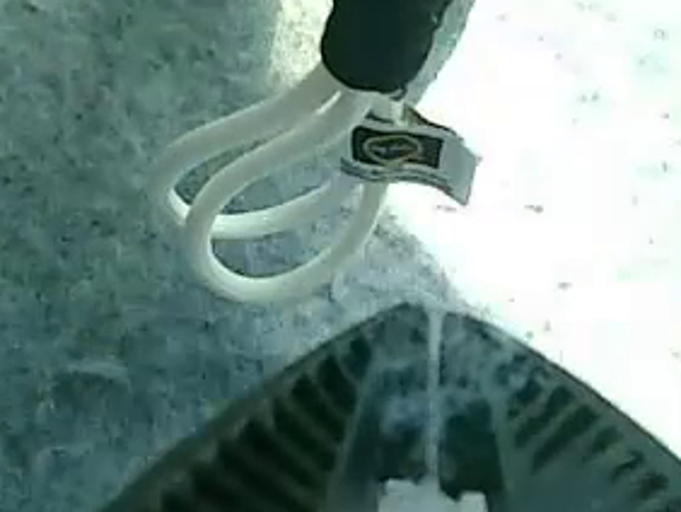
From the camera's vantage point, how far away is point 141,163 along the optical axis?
283mm

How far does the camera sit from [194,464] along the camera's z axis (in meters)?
0.105

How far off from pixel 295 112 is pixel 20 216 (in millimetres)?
107

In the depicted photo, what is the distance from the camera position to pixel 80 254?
0.891ft

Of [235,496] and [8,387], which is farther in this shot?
[8,387]

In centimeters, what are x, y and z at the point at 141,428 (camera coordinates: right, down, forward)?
(-4.3, 3.8, 25.7)

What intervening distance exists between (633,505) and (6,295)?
196 millimetres

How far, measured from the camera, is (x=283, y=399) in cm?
11.5

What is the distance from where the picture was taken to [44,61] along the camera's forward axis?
0.955 ft

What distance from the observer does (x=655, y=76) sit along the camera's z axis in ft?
1.043

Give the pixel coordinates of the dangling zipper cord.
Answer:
(281, 196)

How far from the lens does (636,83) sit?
12.44 inches

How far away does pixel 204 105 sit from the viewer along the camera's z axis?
11.53 inches

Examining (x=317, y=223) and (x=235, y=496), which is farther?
(x=317, y=223)

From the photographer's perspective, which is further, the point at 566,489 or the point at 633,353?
the point at 633,353

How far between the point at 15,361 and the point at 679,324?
0.163 m

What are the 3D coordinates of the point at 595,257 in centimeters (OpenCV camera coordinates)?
(6.8, 0.1, 29.0)

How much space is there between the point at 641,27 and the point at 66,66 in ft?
0.550
